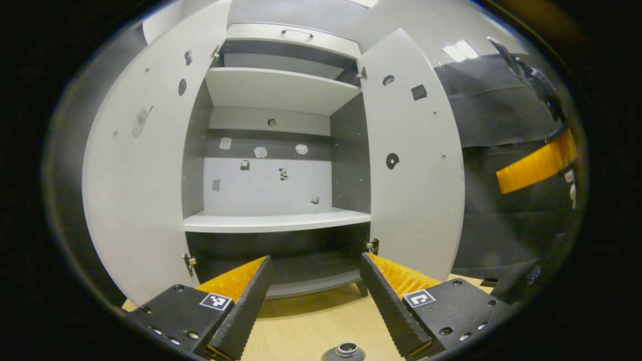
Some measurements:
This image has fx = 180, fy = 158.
In this picture, how far from the camera is the surface at (428,132) (centimetres)? Round it. Don't use digits. Twenty-nine centimetres.
In this picture, how far from the camera is the surface at (210,153) (centimetres)? Round it. Don't use digits. Fifty-two centimetres.
In this picture, how far from the camera is the surface at (206,146) (centimetres)? Round it. Don't use digits. Fifty-one centimetres.
